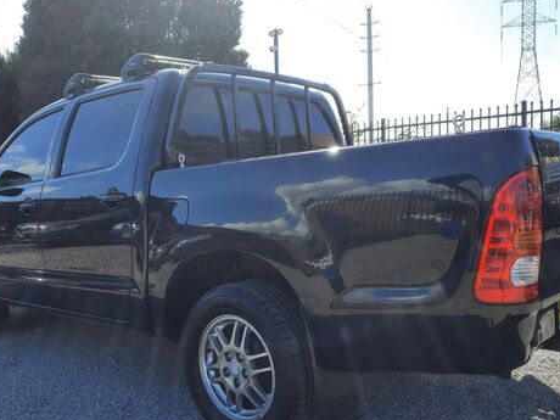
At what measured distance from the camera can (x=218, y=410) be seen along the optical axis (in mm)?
2764

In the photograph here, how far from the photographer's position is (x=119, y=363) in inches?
158

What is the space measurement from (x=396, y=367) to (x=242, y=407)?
90cm

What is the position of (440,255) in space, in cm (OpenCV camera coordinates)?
(58, 16, 206)

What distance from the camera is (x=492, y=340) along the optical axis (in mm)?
2028

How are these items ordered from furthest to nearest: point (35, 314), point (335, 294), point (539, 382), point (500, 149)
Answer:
1. point (35, 314)
2. point (539, 382)
3. point (335, 294)
4. point (500, 149)

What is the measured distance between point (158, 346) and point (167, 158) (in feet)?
6.20

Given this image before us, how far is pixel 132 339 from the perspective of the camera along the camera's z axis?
182 inches

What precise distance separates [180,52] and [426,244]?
51.5 feet

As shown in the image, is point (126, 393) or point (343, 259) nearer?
point (343, 259)

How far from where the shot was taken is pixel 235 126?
3607mm

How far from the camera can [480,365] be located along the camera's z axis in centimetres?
207

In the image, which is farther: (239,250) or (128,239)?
(128,239)

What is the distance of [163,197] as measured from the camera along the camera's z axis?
2983mm

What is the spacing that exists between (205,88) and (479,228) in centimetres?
204

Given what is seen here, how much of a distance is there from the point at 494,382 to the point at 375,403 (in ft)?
2.56

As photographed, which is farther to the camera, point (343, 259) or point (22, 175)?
point (22, 175)

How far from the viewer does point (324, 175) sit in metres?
2.33

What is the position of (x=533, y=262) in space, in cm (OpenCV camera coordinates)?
(91, 19, 202)

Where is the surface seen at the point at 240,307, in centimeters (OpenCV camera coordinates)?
(-18, 45, 260)

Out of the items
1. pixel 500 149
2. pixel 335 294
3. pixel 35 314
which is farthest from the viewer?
pixel 35 314

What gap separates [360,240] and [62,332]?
3.63m

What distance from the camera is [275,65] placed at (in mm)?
20134
